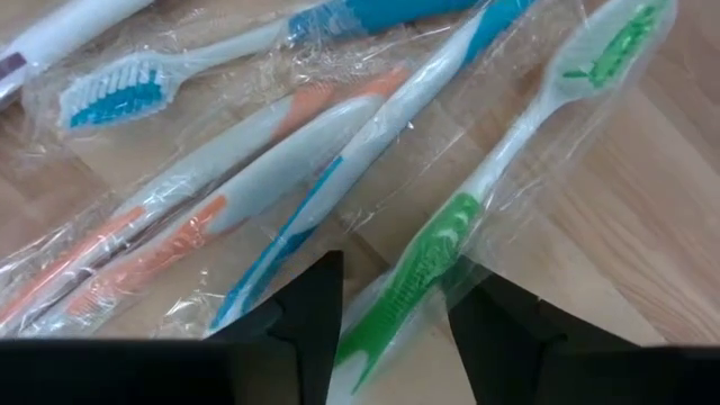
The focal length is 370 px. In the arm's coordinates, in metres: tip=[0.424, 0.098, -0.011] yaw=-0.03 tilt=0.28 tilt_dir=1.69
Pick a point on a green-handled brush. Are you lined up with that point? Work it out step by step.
Green-handled brush: at (433, 253)
Going straight down, the gripper lands at: (395, 266)
Error right in the image ~ 0.008 m
Error up in the image ~ 0.008 m
Image right, in the arm's axes = (cos(yaw), sin(yaw)) = (cos(-0.03), sin(-0.03)) = (1.000, -0.030)
Image up, in the arm's axes = (-sin(yaw), cos(yaw)) = (0.030, 1.000)
Move = error right * image right + error up * image up = 0.008 * (1.000, -0.030) + 0.008 * (0.030, 1.000) = (0.008, 0.008) m
Goal = tip + move = (0.424, 0.098) + (0.008, 0.008) = (0.432, 0.106) m
Length of the move = sqrt(0.008**2 + 0.008**2) = 0.011 m
Lined up (within 0.02 m)? 0.011 < 0.02, so yes
